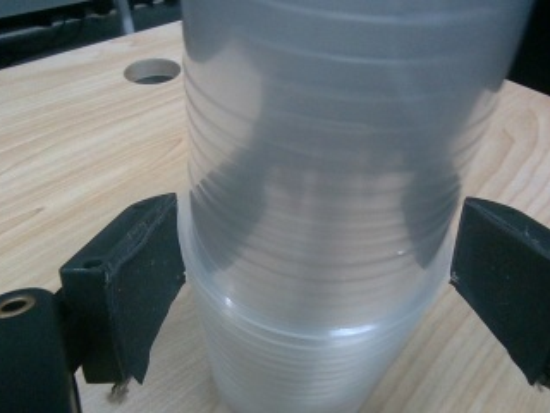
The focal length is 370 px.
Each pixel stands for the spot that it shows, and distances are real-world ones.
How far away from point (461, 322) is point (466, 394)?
34mm

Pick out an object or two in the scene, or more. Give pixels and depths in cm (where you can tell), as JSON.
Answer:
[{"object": "stack wall", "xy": [323, 215]}, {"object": "worktop", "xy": [153, 71], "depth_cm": 35.8}]

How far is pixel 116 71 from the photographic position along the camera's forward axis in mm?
338

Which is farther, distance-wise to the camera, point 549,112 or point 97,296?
point 549,112

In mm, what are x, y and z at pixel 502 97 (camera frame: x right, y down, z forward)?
(208, -100, 333)

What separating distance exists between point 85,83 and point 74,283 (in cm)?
30.8

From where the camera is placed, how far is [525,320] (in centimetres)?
7.4

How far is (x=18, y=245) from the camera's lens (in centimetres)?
20.1

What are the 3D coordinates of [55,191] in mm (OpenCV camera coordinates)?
(-133, -9, 230)

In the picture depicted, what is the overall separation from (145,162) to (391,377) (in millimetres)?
194

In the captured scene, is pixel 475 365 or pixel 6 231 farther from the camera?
pixel 6 231

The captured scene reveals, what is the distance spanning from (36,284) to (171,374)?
8.4cm

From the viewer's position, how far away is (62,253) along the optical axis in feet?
0.650

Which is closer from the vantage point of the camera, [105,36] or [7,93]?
[7,93]

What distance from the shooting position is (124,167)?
24.8cm

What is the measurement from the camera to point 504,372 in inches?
6.35

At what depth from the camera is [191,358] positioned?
16.2 cm

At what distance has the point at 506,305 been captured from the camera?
7.8 centimetres
